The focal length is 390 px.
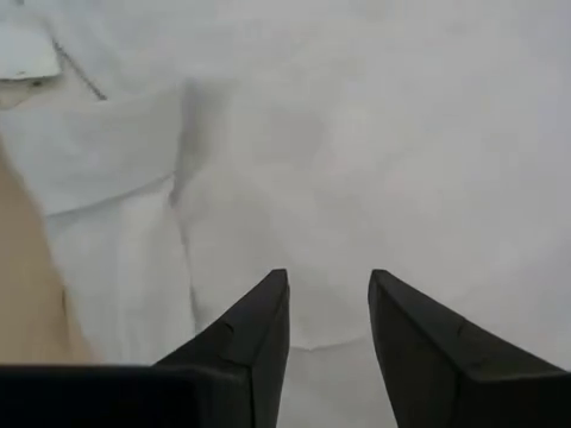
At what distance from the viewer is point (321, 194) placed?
0.196 meters

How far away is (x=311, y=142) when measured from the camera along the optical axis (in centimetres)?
20.5

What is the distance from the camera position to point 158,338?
17.0 centimetres

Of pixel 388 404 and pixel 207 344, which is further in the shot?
pixel 388 404

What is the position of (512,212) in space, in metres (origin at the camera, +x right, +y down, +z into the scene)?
(0.108, -0.001, 0.181)

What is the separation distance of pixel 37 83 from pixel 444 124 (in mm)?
214

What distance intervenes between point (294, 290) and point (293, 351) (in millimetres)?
27

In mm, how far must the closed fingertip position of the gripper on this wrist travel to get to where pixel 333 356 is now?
74

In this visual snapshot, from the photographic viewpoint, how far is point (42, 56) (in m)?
0.206

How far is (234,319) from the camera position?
0.239 feet

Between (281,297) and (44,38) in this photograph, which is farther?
(44,38)

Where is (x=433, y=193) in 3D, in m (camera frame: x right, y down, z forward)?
(0.073, -0.010, 0.189)

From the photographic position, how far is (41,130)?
0.163 m

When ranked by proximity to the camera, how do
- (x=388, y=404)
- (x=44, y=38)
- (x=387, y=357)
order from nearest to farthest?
1. (x=387, y=357)
2. (x=388, y=404)
3. (x=44, y=38)

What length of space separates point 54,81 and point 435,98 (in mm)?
202

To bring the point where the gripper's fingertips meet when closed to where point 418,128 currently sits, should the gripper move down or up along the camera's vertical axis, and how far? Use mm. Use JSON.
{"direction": "up", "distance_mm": 63}

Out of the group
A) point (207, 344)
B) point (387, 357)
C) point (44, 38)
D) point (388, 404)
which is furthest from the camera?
point (44, 38)

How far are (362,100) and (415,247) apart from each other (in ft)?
0.275

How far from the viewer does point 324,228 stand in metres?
0.190

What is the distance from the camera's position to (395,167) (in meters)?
0.195

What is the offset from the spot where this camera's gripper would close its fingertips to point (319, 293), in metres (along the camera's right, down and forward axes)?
(0.004, 0.018, 0.070)

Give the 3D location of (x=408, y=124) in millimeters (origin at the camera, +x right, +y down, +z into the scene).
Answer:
(64, -47, 200)

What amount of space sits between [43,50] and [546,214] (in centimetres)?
27.0

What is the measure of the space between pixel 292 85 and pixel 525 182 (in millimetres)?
130

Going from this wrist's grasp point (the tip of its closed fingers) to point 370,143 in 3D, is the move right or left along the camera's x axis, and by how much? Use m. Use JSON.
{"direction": "right", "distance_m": 0.032}

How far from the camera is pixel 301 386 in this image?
16.5cm

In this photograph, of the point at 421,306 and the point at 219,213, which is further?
the point at 219,213
